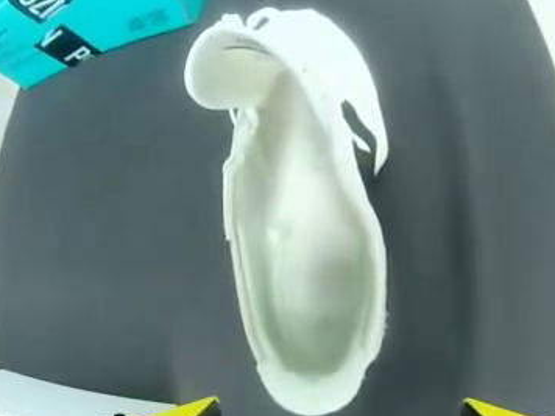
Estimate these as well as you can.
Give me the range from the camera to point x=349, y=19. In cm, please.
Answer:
28.9
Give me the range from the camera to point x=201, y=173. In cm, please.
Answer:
27.4
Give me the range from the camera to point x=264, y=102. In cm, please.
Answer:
15.3
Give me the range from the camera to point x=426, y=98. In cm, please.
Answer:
26.0
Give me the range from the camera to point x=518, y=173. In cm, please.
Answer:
23.5
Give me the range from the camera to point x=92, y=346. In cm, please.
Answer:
26.2
